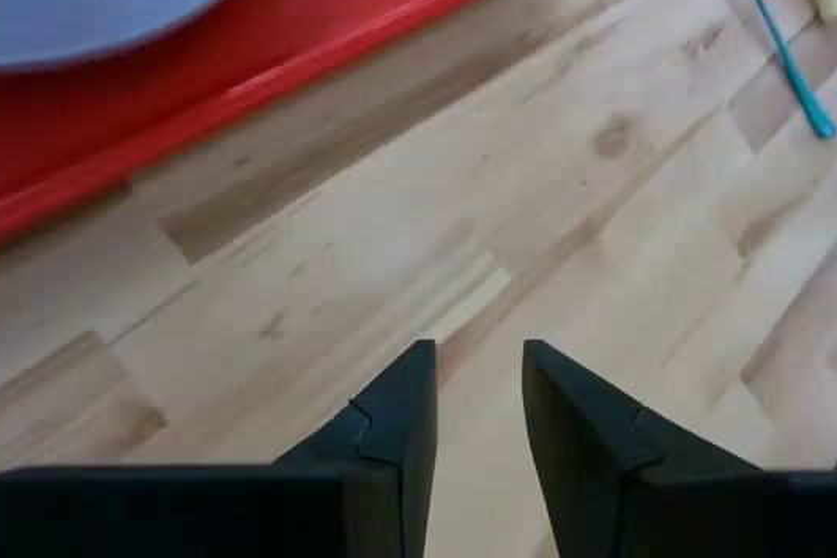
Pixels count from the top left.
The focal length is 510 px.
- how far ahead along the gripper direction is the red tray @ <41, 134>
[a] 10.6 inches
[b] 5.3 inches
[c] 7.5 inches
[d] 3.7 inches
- d
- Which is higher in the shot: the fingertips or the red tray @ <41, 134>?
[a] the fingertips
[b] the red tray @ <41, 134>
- b
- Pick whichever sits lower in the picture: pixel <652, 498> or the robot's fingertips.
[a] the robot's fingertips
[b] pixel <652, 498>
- b
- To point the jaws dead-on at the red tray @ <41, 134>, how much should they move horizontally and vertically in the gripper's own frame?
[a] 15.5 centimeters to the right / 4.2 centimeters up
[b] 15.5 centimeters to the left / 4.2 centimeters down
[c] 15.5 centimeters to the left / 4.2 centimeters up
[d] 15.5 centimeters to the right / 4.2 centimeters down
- c
